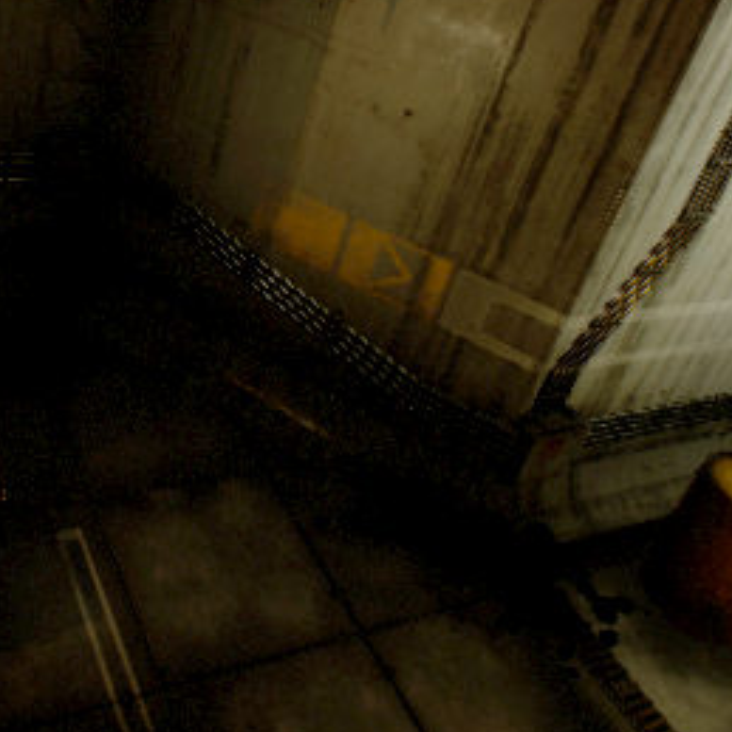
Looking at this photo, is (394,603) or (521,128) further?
(394,603)

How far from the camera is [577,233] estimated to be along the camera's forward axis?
6.68 m

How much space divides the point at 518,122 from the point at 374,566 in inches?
136

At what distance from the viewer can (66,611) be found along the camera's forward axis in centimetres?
614

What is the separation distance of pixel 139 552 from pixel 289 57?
3.83 meters

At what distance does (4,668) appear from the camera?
570cm

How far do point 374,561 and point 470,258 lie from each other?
7.84 ft

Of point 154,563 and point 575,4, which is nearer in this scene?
point 575,4

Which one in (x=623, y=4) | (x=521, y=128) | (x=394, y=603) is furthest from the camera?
(x=394, y=603)

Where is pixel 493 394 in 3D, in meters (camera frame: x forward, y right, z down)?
(7.54, 0.92, 0.14)

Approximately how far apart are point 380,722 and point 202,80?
4736 millimetres

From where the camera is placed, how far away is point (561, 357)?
7311 mm

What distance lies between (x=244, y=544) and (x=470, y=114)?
140 inches

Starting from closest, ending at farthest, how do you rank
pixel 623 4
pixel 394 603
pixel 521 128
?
pixel 623 4 < pixel 521 128 < pixel 394 603

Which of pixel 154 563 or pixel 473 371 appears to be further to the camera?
pixel 473 371

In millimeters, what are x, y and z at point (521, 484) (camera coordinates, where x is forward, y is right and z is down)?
(7814, 1132, 824)

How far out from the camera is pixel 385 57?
650cm

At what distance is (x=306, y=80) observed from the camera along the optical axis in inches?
268

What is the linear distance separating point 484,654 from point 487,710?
43 centimetres

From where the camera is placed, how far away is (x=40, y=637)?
5945mm

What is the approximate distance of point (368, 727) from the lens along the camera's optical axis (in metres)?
6.38

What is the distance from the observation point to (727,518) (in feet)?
24.5

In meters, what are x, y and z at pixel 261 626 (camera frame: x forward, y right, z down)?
(6.63, -0.77, 1.68)
